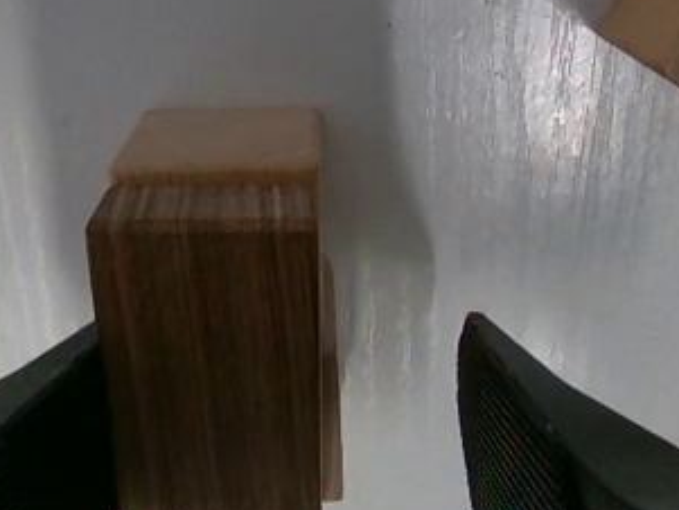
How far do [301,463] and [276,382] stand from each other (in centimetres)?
1.4

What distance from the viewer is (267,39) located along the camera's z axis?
0.144 m

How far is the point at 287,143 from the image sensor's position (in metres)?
0.132

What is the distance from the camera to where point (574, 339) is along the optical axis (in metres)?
0.171

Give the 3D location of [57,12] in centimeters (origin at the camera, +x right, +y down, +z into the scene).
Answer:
(-4.6, -3.9, 14.1)

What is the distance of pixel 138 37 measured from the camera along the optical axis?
0.143m

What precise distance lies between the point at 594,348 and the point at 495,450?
0.210ft

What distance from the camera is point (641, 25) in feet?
0.422

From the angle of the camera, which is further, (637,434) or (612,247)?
(612,247)

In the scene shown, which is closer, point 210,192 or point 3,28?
point 210,192

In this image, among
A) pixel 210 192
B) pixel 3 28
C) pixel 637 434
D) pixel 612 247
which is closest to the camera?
pixel 637 434

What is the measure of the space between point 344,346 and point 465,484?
1.67 inches

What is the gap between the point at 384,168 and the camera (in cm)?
15.5

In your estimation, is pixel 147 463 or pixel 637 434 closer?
pixel 637 434

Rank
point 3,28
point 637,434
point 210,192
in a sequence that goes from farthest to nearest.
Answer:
point 3,28, point 210,192, point 637,434

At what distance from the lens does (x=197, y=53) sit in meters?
0.145

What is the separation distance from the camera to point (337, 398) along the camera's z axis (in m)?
0.164

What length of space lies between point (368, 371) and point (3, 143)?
0.079 metres

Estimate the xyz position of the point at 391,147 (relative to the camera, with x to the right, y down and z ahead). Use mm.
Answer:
(9, -19, 153)

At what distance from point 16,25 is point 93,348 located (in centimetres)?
5.7

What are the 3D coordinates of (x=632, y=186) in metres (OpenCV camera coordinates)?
(0.052, -0.012, 0.158)

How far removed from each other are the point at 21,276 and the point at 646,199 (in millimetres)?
115

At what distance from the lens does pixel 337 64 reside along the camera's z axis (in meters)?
0.146
